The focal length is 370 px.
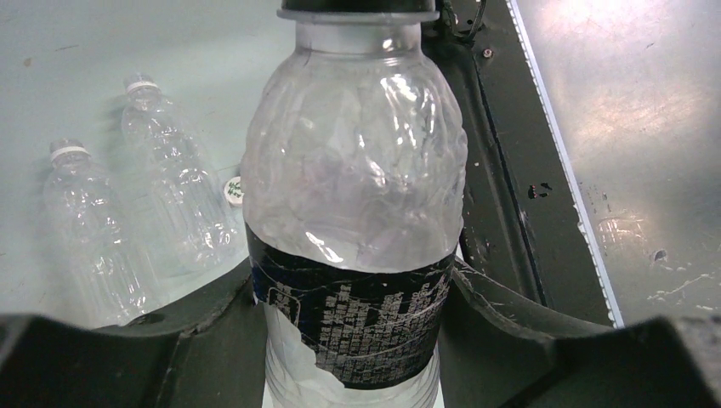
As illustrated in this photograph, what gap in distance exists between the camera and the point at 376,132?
6.9 cm

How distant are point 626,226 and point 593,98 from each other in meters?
0.144

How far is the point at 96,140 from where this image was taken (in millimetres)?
397

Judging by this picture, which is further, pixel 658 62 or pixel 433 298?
pixel 658 62

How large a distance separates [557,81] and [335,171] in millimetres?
422

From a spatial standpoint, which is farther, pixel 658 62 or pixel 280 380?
pixel 658 62

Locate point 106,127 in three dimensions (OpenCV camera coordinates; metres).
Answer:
(-0.283, -0.085, 0.400)

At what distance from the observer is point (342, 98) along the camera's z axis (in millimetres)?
69

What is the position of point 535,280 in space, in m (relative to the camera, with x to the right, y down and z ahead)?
(0.170, 0.074, 0.360)

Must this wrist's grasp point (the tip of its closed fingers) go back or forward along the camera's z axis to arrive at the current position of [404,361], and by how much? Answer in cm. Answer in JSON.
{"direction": "back", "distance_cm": 5.8}

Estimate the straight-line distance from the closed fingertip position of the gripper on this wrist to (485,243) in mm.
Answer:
253

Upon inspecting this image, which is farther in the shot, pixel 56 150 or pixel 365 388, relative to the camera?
pixel 56 150

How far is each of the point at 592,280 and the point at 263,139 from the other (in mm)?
384

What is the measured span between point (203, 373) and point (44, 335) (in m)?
0.034

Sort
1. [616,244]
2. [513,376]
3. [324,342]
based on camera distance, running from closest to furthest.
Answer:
[513,376], [324,342], [616,244]

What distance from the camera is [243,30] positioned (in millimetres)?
422

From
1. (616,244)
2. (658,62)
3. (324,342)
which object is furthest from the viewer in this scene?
(658,62)

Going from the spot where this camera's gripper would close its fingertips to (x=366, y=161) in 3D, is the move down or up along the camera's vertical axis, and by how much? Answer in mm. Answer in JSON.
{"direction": "up", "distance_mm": 26}

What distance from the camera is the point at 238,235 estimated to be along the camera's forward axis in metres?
0.374

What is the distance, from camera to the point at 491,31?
0.413m

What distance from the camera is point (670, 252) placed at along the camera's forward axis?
36.3cm

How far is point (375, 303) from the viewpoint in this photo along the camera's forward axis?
77 mm

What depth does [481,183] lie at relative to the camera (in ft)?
1.248

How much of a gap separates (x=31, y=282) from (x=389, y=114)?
463 millimetres

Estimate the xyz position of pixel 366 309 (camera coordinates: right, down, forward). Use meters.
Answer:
(0.001, 0.022, 0.078)

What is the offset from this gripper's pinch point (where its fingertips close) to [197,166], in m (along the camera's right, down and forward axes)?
(-0.174, -0.059, 0.240)
